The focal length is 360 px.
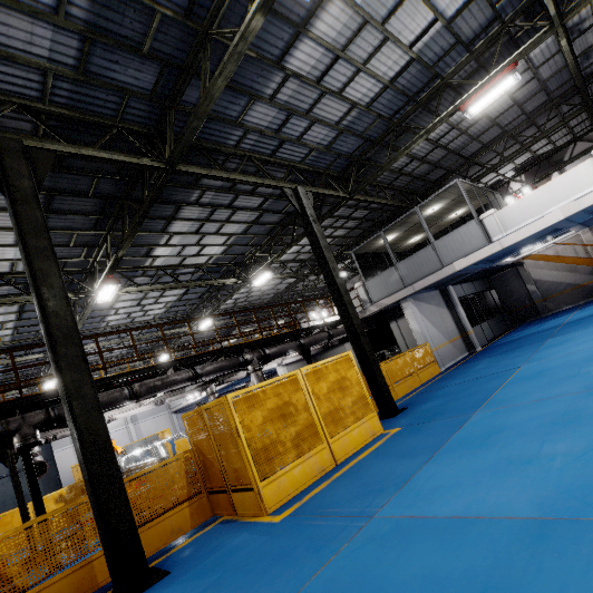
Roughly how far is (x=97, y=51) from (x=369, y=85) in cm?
706

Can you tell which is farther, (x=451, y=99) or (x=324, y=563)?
(x=451, y=99)

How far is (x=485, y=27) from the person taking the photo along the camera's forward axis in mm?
10339

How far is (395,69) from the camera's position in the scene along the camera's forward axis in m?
10.6

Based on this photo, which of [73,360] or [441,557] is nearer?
[441,557]

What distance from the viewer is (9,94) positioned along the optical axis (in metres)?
7.44

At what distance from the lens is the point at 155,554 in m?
6.43

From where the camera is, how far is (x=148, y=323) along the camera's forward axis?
75.8 feet

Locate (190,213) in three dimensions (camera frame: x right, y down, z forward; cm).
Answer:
(-391, -302, 1361)

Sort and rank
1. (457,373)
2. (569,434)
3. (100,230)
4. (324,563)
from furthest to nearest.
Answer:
(457,373) > (100,230) > (569,434) > (324,563)

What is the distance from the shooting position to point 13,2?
6125 millimetres

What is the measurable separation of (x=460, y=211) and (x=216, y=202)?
42.2ft

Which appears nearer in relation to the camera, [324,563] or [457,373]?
[324,563]

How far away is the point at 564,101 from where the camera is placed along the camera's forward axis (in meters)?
16.2

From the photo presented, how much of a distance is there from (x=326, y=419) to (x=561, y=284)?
21736 millimetres

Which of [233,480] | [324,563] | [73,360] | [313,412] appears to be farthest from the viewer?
[313,412]

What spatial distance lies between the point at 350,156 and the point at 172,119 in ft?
23.3

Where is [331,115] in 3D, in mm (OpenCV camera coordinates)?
(1112, -5558, 11434)

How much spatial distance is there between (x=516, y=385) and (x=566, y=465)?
493 centimetres

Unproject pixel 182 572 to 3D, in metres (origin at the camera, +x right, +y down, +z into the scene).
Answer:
(-1.71, 4.14, 5.12)

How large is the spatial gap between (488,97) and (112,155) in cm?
1053

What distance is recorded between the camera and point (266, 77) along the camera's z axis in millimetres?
9261

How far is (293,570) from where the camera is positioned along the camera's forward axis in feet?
12.9
